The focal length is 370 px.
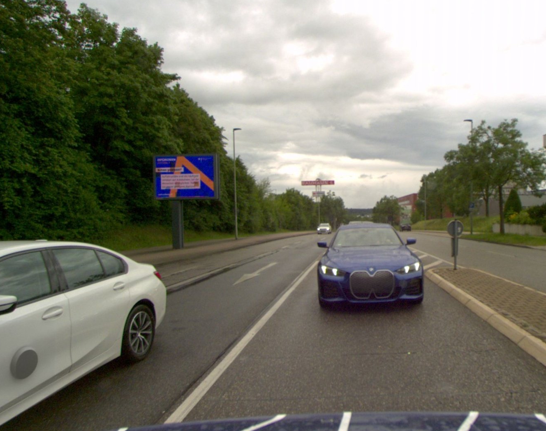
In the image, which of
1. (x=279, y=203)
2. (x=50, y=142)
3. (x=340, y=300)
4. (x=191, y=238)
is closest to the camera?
(x=340, y=300)

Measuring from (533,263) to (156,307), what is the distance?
12.3 meters

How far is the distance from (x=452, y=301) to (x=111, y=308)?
5518 millimetres

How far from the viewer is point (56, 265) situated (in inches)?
159

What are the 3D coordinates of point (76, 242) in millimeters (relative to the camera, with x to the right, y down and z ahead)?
(-10427, 1542, 23327)

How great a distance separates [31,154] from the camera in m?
19.0

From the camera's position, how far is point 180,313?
7.66 m

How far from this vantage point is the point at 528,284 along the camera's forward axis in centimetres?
781

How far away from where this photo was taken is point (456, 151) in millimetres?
27318

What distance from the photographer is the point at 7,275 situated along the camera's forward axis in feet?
11.3

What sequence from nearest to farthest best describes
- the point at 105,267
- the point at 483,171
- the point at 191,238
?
the point at 105,267
the point at 483,171
the point at 191,238

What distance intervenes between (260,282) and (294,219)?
229ft

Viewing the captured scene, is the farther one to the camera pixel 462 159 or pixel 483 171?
pixel 462 159

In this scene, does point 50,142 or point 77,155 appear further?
point 77,155

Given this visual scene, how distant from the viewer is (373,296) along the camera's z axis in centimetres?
575

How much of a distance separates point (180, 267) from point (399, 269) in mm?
11891

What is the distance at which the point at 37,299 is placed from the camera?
358cm

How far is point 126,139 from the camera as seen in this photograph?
29737mm

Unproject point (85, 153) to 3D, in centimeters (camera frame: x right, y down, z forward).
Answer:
(-1094, -376, 2575)

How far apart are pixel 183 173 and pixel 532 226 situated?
3029 centimetres

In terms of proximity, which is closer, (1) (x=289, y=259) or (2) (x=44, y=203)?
(1) (x=289, y=259)

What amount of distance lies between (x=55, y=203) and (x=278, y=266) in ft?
43.7

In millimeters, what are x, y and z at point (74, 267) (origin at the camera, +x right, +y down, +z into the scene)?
(-1866, 513, 4121)
